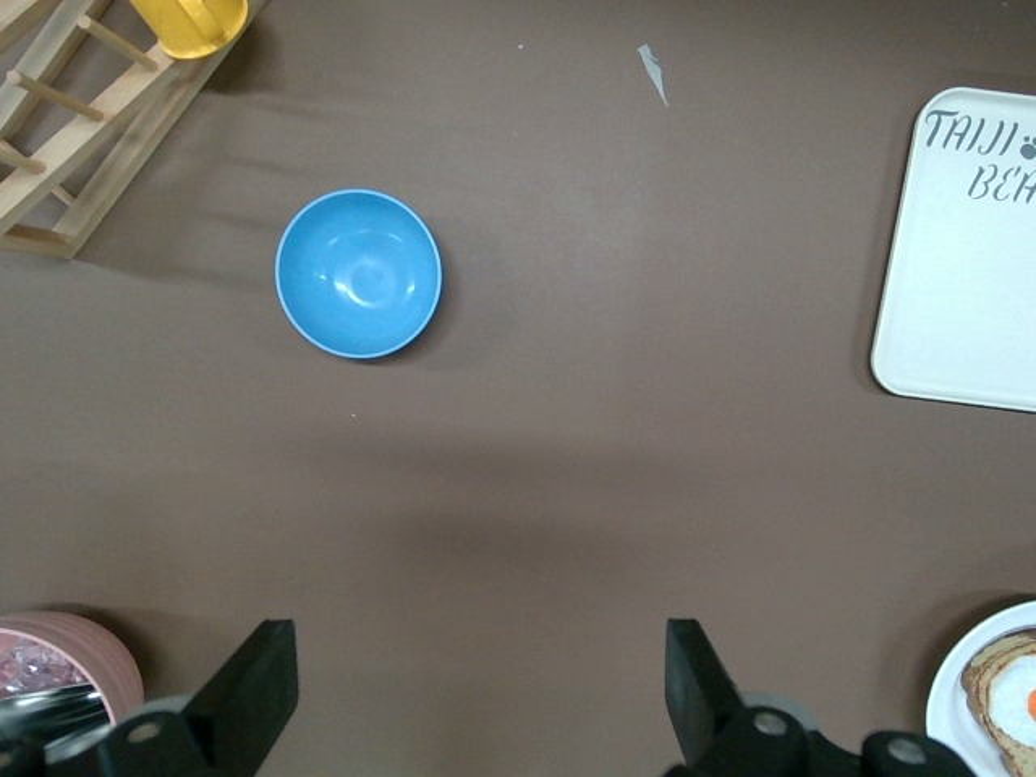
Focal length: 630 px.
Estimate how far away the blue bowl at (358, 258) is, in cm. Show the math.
True span ≈ 13.6 cm
Edge pixels: (358, 190), (358, 358)
Span in the image = 358 − 190 = 168 px
Distance = focal length × true span / span in the image = 630 × 13.6 / 168 = 51.0 cm
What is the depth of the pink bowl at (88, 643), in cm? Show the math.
True span ≈ 12.8 cm
Edge pixels: (23, 614), (143, 699)
Span in the image = √((143 − 23)² + (699 − 614)²) = 147 px
Distance = focal length × true span / span in the image = 630 × 12.8 / 147 = 54.9 cm
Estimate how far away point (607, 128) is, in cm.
54.0
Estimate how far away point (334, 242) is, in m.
0.53
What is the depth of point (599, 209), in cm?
54.8
